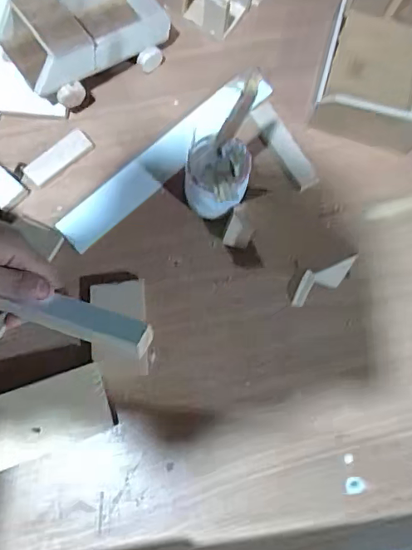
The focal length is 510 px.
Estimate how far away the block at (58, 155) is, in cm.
58.3
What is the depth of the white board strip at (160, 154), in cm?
58.7
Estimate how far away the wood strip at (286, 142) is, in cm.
59.5
